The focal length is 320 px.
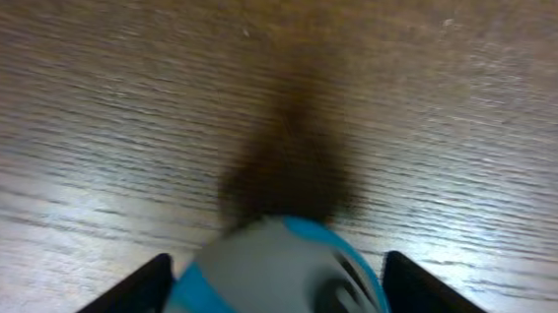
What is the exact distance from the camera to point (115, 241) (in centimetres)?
12.0

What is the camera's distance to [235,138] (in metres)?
0.102

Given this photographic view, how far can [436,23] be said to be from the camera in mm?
86

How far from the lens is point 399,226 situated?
0.364ft

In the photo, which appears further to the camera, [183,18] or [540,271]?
[540,271]

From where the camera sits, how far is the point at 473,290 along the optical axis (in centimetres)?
12.0

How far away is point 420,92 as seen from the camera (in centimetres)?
9.4

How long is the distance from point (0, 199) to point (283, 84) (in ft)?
0.364

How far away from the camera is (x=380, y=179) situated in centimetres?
10.5

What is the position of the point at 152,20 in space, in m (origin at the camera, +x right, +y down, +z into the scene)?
(-0.036, -0.039, 0.090)

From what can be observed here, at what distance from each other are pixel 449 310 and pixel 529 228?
73 millimetres

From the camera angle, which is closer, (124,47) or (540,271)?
(124,47)

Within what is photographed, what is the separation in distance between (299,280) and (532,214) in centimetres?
8.8

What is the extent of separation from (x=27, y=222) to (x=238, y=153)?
86 millimetres

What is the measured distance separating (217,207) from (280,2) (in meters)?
0.068

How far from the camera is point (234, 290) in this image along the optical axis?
71mm

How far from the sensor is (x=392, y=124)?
98 millimetres

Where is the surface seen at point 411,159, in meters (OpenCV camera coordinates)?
(0.042, 0.001, 0.101)

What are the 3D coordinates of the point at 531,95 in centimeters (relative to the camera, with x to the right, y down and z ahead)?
(7.4, -1.8, 9.2)

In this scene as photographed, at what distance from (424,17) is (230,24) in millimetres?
53
